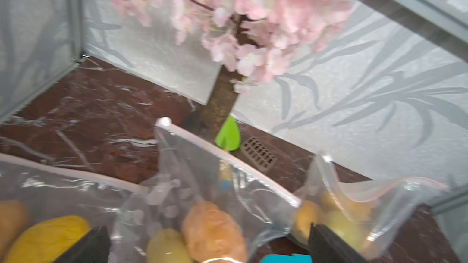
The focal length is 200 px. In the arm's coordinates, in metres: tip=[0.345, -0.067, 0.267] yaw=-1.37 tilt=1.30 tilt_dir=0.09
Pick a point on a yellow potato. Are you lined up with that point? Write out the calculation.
Yellow potato: pixel (48, 238)
Where the gripper would land if lowered straight down: below the image
Error right in the image ~ -0.118 m
Error up in the image ~ 0.050 m
Image right, in the arm's axes = (cos(yaw), sin(yaw)) = (cos(-1.37), sin(-1.37)) = (0.199, -0.980)
Image up, in the arm's axes = (-sin(yaw), cos(yaw)) = (0.980, 0.199)
Move = error right * image right + error up * image up = -0.118 * (0.199, -0.980) + 0.050 * (0.980, 0.199) = (0.026, 0.126) m
New position = tip + move = (0.345, -0.067) + (0.026, 0.126) = (0.371, 0.059) m
Distance to move = sqrt(0.026**2 + 0.126**2) = 0.129 m
Lined up (within 0.02 m)? 0.129 >= 0.02, so no
